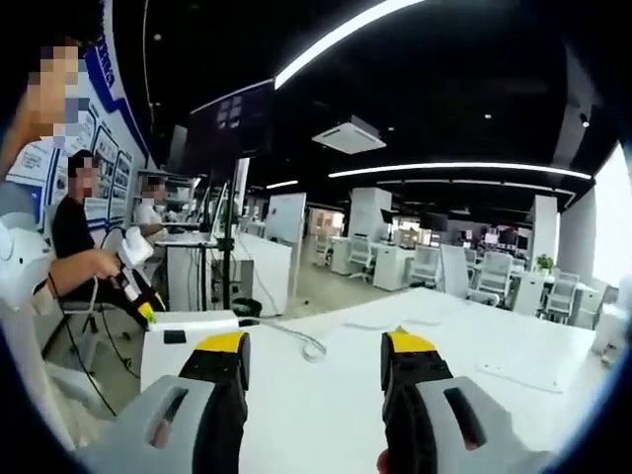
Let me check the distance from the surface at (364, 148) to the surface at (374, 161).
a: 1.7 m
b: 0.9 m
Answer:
b
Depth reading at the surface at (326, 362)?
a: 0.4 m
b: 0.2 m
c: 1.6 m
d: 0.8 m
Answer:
a
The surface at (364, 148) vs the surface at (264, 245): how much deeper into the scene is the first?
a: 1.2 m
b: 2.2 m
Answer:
a
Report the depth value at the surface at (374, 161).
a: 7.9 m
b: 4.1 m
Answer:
b
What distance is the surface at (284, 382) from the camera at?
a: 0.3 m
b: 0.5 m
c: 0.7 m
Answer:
a
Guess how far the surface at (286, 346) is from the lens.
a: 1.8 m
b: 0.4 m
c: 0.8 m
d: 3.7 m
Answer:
b
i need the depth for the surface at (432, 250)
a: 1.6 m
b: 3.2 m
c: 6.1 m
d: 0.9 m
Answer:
b
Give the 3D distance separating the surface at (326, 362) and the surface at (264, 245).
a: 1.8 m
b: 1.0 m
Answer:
a
